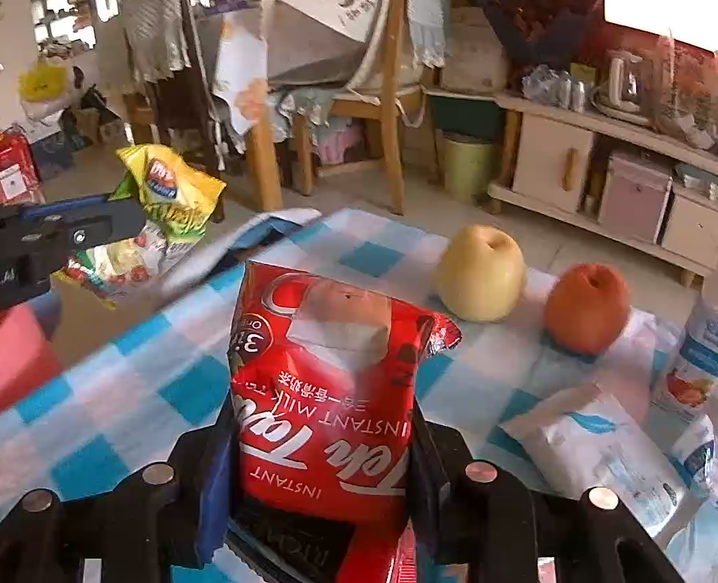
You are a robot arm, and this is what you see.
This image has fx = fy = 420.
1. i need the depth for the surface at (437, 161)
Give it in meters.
1.693 meters
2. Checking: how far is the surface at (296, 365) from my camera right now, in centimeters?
9.6 centimeters
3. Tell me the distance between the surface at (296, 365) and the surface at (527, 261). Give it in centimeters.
126.8 centimeters
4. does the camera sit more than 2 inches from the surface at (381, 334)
Yes
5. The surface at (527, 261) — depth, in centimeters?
123.6 centimeters
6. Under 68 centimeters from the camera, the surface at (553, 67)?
No
